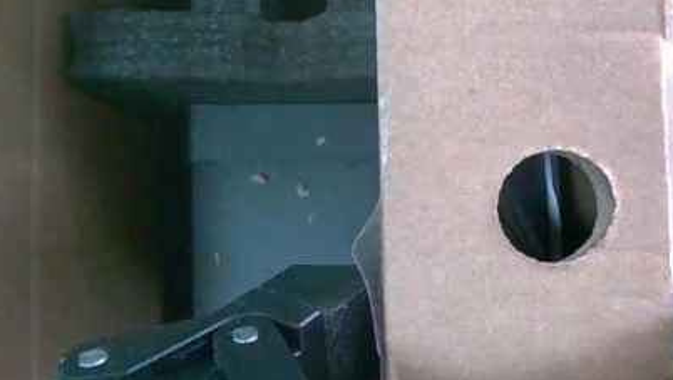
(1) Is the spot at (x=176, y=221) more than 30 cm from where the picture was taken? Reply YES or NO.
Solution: YES
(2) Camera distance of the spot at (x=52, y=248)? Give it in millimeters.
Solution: 461 mm
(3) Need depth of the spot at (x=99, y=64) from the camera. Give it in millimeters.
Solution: 464 mm
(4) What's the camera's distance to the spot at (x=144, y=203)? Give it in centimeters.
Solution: 56.1 cm
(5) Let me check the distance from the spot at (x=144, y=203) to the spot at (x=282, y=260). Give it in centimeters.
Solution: 10.5 cm
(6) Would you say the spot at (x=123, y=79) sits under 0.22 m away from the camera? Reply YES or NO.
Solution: NO
